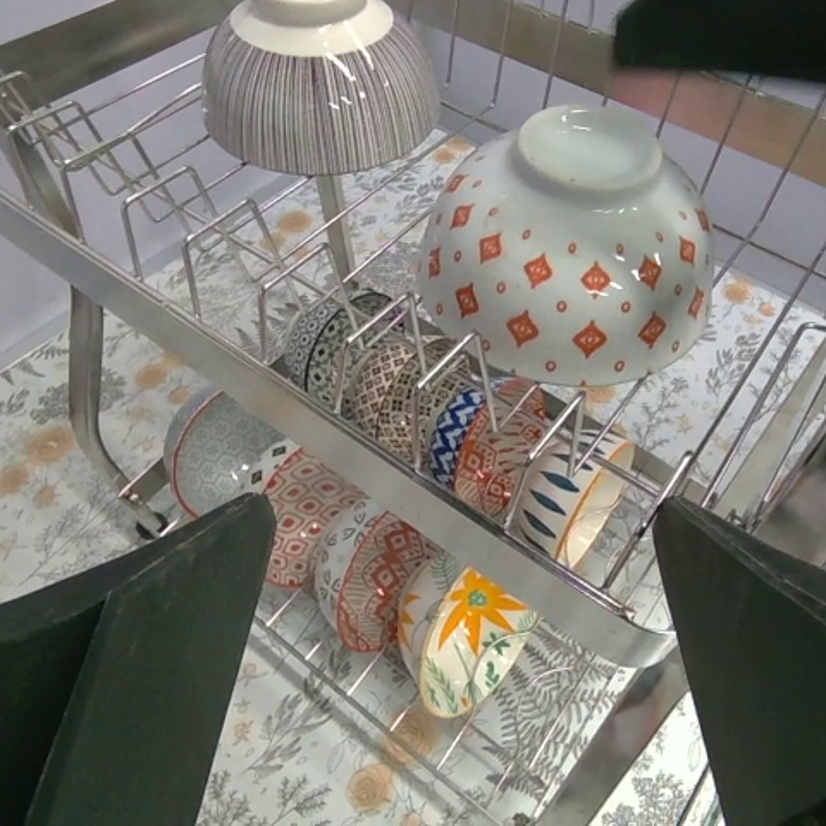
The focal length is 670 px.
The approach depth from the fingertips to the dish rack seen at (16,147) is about 22 cm.
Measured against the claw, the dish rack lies left.
